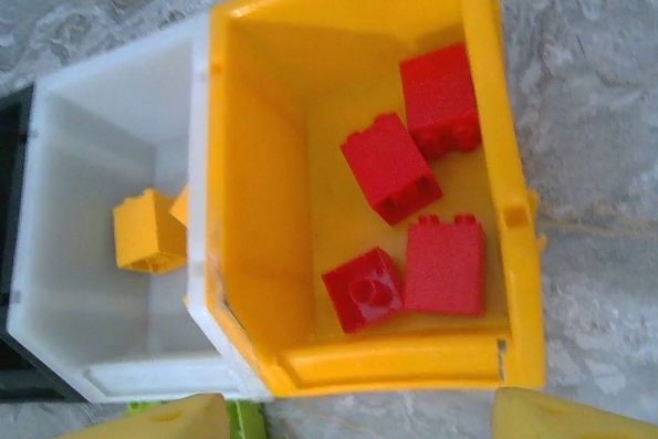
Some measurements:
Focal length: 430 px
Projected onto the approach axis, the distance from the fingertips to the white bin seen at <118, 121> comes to 0.20 m.
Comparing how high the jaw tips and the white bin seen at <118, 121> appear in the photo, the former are lower.
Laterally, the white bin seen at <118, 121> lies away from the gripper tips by 0.15 m to the left.
